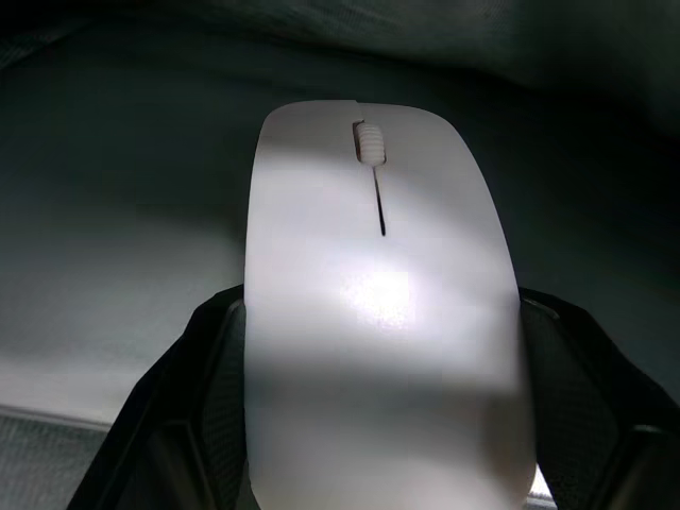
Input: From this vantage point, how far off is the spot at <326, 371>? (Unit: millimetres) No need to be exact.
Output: 76
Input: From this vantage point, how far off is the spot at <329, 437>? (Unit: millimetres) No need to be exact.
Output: 73
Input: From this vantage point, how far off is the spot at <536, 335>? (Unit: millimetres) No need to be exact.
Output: 80
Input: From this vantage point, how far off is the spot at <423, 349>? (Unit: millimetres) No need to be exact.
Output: 79
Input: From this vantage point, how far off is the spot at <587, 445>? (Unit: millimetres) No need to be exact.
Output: 64
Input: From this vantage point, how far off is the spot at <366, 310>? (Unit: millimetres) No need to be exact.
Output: 81
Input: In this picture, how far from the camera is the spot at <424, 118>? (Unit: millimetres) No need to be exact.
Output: 120
